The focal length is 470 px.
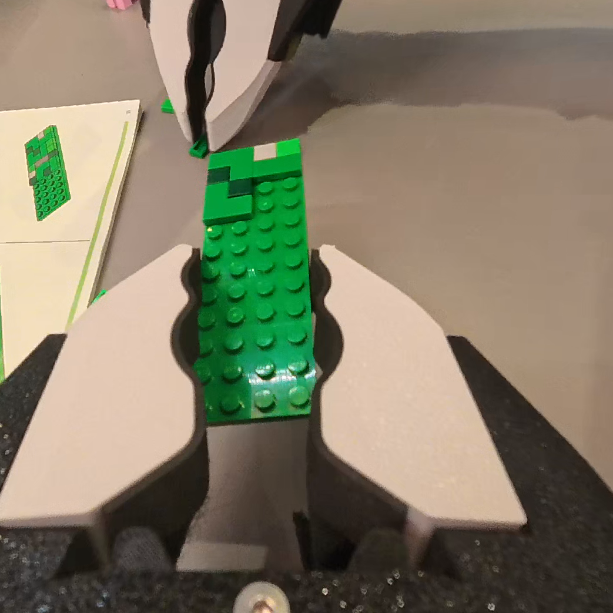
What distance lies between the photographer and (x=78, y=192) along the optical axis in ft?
0.710

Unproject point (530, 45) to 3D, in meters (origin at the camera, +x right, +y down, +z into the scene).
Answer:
(0.126, -0.152, 0.283)

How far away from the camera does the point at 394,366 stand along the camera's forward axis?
90 mm

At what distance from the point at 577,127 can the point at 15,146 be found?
0.289 meters

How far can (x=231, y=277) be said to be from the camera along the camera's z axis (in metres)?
0.133

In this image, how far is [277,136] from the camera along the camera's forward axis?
0.794ft

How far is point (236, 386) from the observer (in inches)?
4.50

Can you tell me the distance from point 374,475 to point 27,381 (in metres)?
0.060

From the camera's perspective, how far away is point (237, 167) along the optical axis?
0.155 meters

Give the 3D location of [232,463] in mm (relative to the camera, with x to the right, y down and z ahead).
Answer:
(-26, 51, 157)

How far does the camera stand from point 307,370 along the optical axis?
0.115 meters

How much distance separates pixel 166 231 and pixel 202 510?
0.118 meters

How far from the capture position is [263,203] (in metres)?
0.146

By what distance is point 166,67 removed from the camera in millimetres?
209

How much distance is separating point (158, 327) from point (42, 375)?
2.3cm

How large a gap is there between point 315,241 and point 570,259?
10.2cm

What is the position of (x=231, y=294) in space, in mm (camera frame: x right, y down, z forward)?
(-22, -3, 128)
